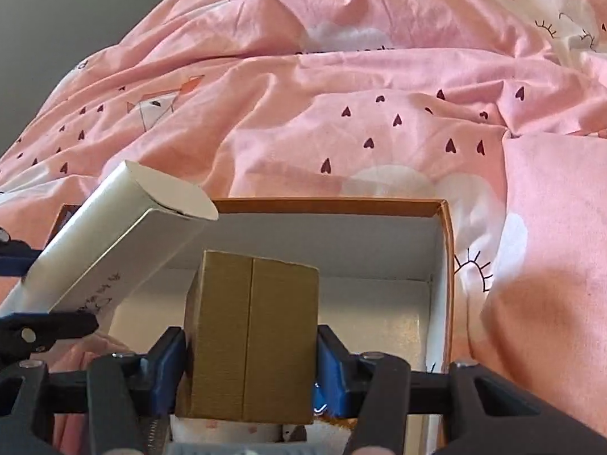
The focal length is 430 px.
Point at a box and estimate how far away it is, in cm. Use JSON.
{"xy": [249, 309], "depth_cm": 13.6}
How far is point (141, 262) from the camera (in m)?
0.192
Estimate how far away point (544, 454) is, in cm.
4.7
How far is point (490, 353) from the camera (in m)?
0.261
